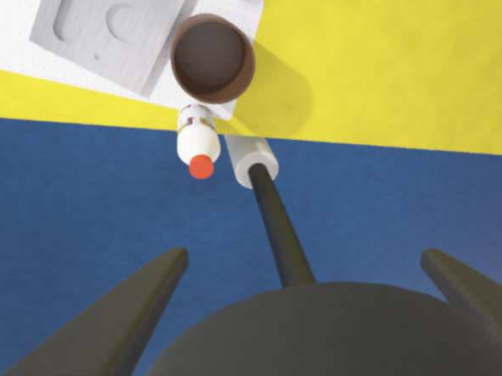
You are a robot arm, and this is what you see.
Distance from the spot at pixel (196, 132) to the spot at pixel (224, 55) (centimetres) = 15
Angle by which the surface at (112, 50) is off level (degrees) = 0
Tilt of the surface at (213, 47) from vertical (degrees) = 90
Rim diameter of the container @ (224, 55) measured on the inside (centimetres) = 11
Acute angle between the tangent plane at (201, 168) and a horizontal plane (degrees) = 0
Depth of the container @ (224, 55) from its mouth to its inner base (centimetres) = 8
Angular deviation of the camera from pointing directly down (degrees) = 38
